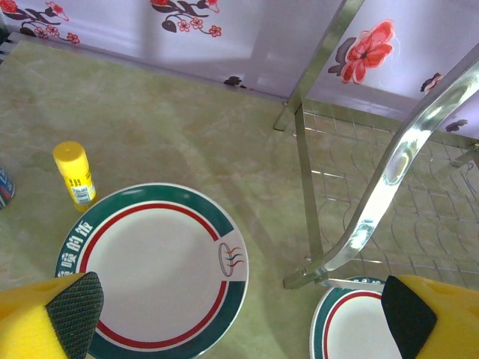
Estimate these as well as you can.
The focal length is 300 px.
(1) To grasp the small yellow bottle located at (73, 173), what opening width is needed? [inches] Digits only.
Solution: 1.0
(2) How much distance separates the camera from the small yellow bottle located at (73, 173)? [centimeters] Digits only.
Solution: 28.0
